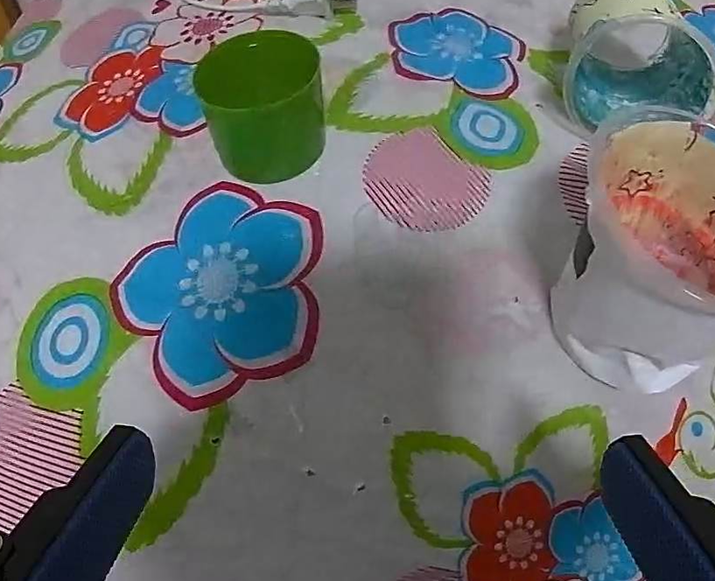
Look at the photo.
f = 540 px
What distance is point (615, 134) from the camera at? (in mm) A rough figure will do.
Answer:
149 mm
Please tell me the depth of point (427, 346) as seen from the camera. (in mm) A rough figure will do.
Answer:
189 mm
does the flowered table seen at (282, 367) sit further than 80 mm away from the lens
Reply YES or NO.
Answer:
YES
How far away from the viewer does point (289, 246) sit? (in mm) A rough figure will do.
Answer:
211 mm
What's nearer the camera in this picture, point (289, 148) or point (549, 466)?
Answer:
point (549, 466)
What's the as-the-crow-flies distance from point (484, 376) to point (615, 134)? (in mm) A rough figure will do.
Answer:
93 mm
Is point (223, 206) farther from the camera than point (484, 376)? Reply YES or NO.
Answer:
YES
